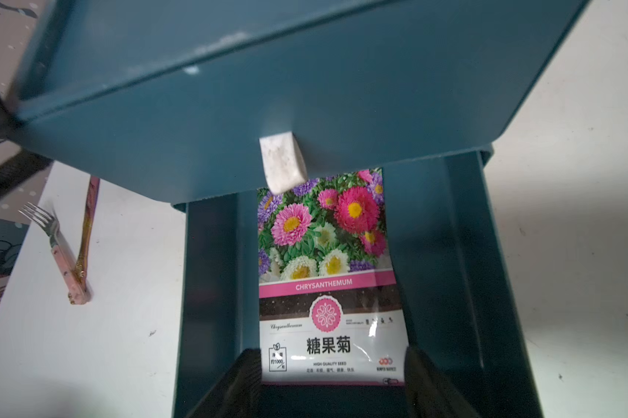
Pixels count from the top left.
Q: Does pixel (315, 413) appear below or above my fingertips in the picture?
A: below
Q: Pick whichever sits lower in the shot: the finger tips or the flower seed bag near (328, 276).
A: the finger tips
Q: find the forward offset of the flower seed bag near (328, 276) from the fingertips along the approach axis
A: 80 mm
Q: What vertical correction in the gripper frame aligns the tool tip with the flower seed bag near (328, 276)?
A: down by 26 mm
